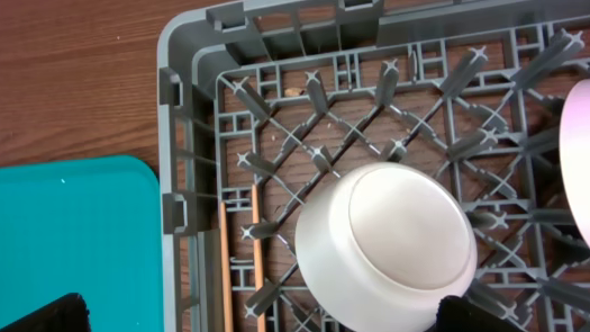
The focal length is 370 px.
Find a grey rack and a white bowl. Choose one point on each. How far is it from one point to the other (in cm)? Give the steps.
Grey rack: pixel (225, 59), depth ≈ 32.3 cm
White bowl: pixel (388, 243), depth ≈ 21.3 cm
Gap in the image plane ≈ 17.9 cm
Depth gap = 32.3 - 21.3 = 11.0 cm
Distance = √(gap in the image plane² + depth gap²) = √(17.9² + 11.0²) = 21.0 cm
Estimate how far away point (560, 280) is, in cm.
25.8
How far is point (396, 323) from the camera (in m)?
0.213
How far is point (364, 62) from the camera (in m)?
0.329
